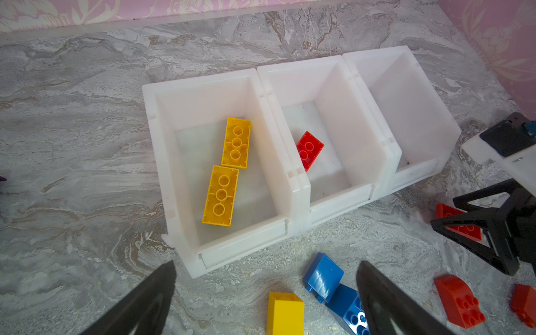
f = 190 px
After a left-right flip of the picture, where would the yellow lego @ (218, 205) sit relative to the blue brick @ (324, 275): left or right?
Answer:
Right.
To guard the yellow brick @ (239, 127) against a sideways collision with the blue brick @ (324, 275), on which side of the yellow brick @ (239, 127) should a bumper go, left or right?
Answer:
Right.
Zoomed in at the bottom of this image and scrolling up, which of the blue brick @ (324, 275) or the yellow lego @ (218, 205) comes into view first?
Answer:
The blue brick.
